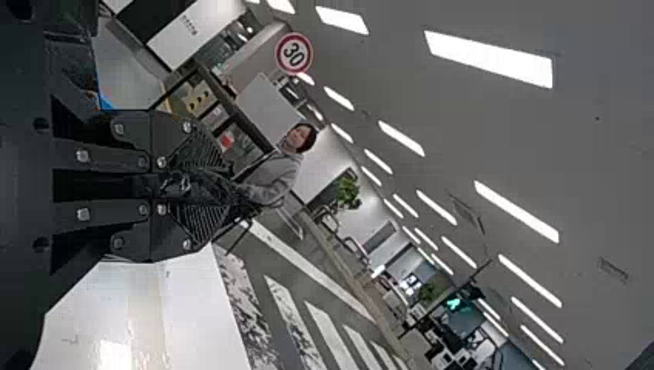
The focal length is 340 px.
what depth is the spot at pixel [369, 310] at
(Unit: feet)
It's about 22.5 feet away.
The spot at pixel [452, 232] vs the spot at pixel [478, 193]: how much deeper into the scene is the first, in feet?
The gap is 7.5 feet.
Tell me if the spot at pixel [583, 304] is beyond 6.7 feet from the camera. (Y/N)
Y
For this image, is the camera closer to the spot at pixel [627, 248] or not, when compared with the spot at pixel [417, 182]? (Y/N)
Y
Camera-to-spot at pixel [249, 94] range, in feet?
That's 6.3 feet.
